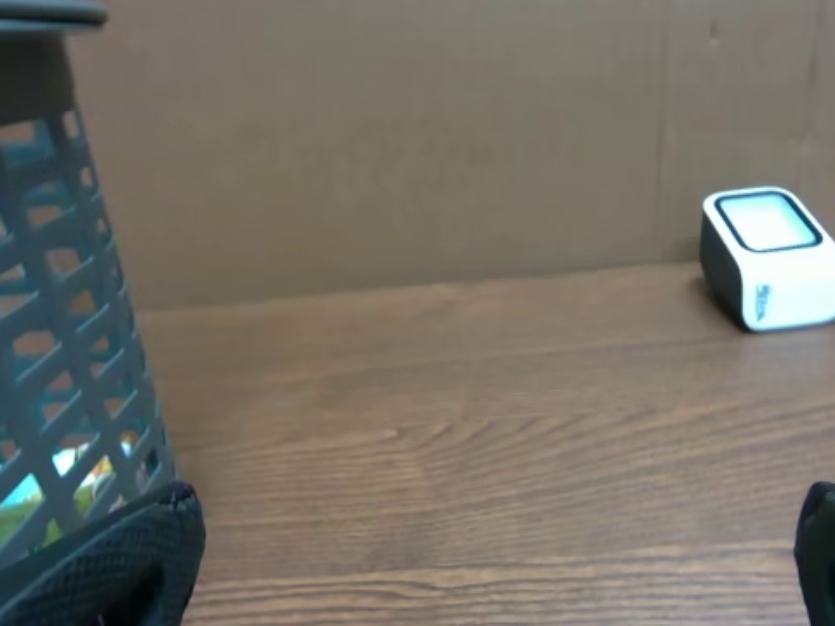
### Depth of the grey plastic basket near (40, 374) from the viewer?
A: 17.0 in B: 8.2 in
B

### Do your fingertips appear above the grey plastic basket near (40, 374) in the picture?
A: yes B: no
B

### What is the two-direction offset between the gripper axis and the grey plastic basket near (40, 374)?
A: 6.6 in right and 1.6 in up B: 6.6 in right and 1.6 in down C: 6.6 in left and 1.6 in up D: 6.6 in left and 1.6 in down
D

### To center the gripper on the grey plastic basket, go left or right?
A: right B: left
B

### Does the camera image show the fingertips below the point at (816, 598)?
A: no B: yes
A

